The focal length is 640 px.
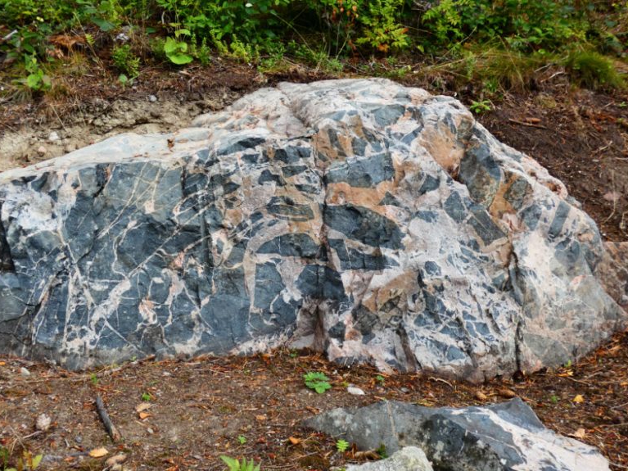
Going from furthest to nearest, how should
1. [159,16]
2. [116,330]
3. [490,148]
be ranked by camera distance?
[159,16]
[490,148]
[116,330]

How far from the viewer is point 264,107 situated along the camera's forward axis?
17.1ft

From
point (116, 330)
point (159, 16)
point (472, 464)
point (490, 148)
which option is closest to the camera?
point (472, 464)

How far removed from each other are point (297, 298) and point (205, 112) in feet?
6.21

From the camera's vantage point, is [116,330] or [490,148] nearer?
[116,330]

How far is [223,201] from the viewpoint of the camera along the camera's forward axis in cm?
447

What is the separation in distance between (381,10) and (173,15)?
1935mm

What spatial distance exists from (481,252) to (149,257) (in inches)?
92.2

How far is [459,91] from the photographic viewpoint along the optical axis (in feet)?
19.6

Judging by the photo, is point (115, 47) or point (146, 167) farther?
point (115, 47)

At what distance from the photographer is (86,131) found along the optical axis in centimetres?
514

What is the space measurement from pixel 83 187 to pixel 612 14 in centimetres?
581

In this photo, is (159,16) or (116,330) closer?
(116,330)

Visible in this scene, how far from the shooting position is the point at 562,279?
4.74 metres

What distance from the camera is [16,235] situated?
13.7 ft

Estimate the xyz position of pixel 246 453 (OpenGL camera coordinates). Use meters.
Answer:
(-0.36, -1.15, -3.36)

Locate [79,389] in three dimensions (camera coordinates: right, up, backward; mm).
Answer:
(-1414, -927, -3791)

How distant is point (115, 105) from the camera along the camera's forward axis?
206 inches

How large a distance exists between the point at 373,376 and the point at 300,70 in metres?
2.88

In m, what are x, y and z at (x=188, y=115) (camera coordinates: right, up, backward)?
(-1.06, 1.01, -5.36)

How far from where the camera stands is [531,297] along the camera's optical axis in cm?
461

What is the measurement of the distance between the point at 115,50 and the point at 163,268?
222cm

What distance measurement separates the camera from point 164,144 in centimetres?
488
